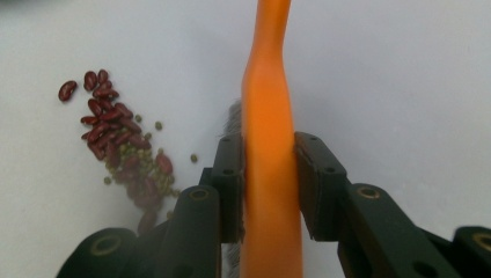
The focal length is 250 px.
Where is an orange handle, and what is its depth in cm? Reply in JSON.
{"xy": [271, 246], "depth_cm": 7.6}
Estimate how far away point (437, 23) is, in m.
0.23
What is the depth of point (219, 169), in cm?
7.7
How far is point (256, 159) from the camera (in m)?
0.09
